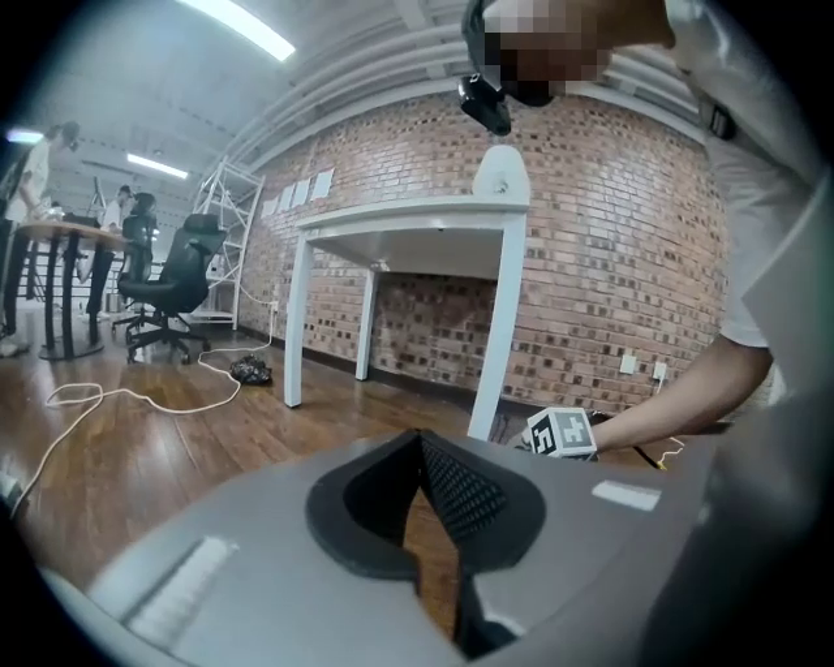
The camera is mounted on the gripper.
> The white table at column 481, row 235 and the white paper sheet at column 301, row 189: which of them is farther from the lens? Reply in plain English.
The white paper sheet.
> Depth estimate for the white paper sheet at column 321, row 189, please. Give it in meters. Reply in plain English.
Its depth is about 1.403 meters.
